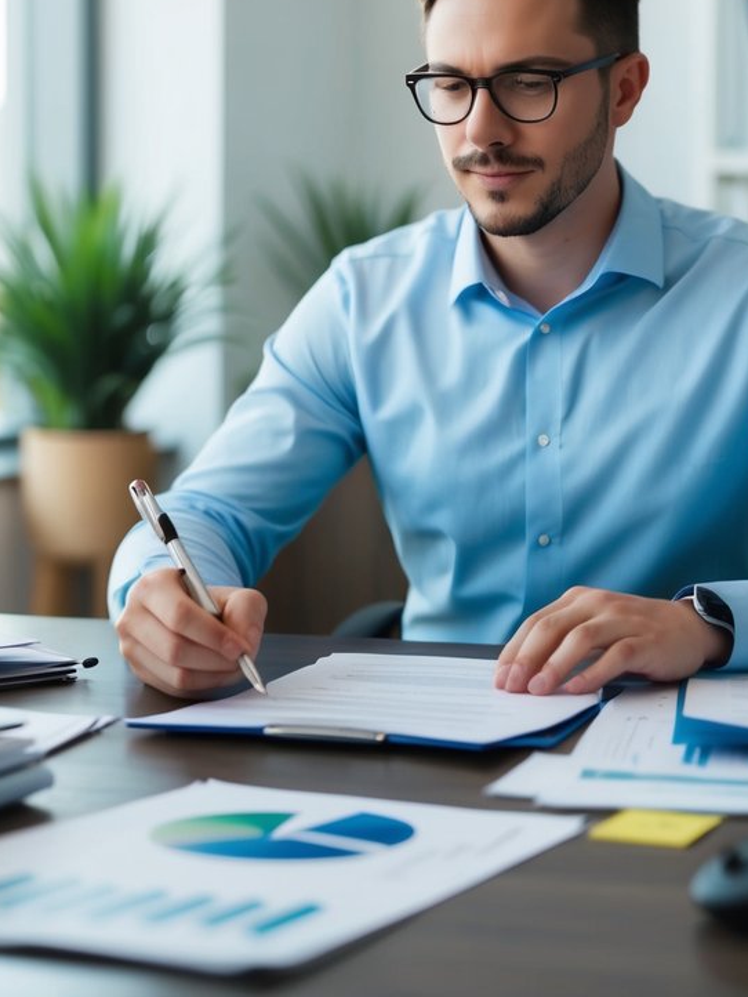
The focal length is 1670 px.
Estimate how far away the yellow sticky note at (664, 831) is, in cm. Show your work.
Edge pixels: (594, 824), (708, 833)
Physical size ≈ 6.4 cm
Size in the image = √((708 − 594)² + (833 − 824)²) = 114 px
Distance from the camera = focal length × physical size / size in the image = 1670 × 6.4 / 114 = 93.8 cm
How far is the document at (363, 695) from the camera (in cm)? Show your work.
Edge pixels: (127, 719), (546, 743)
Physical size ≈ 29.6 cm
Size in the image = √((546 − 127)² + (743 − 719)²) = 420 px
Distance from the camera = focal length × physical size / size in the image = 1670 × 29.6 / 420 = 117.7 cm
